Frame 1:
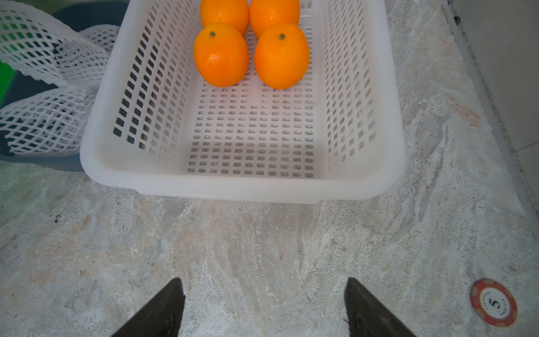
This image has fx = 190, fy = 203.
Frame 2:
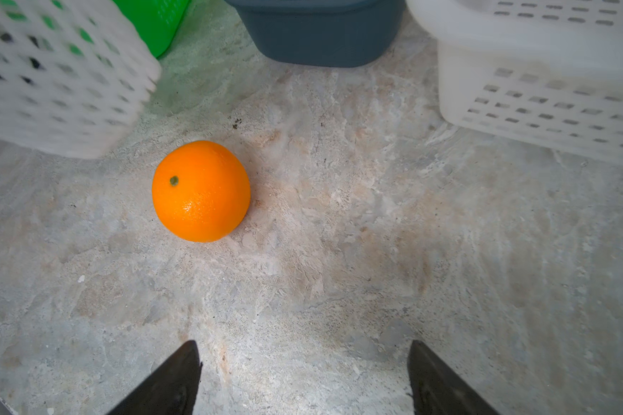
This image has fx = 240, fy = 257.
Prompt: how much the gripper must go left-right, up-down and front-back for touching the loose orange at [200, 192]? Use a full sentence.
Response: Travel 7 cm to the left, 2 cm up and 10 cm forward.

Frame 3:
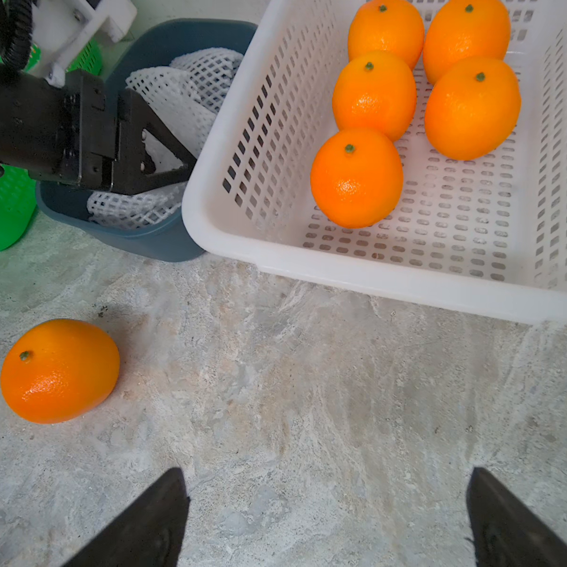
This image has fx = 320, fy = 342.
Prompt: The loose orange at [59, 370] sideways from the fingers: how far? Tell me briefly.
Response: Probably 19 cm to the left.

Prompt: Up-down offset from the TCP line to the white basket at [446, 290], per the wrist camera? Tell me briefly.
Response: Go 2 cm up.

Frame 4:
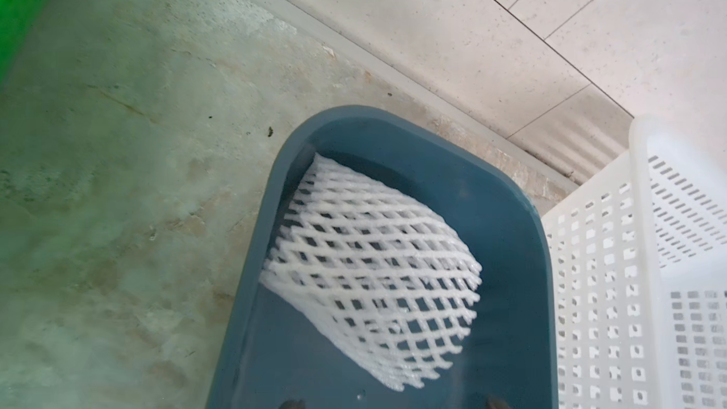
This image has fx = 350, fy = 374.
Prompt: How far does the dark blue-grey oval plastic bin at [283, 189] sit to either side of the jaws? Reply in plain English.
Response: Roughly 4 cm to the left for the dark blue-grey oval plastic bin at [283, 189].

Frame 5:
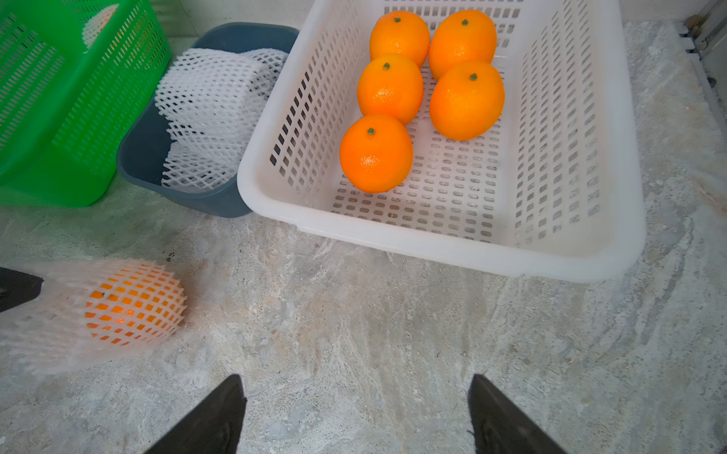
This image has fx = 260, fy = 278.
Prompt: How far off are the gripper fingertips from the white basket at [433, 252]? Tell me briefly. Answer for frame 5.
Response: About 9 cm straight-line.

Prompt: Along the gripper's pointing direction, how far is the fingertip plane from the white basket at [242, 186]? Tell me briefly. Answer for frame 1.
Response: Close to 7 cm.

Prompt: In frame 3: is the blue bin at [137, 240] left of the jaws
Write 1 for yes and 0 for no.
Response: 1

